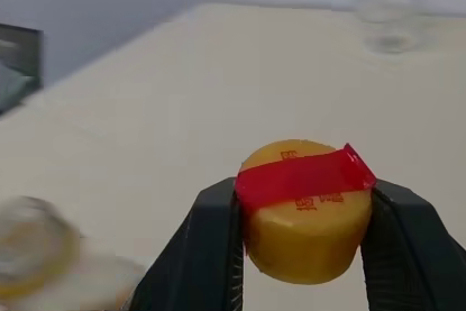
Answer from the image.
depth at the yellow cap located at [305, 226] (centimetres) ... 8
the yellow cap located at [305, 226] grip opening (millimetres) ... 24
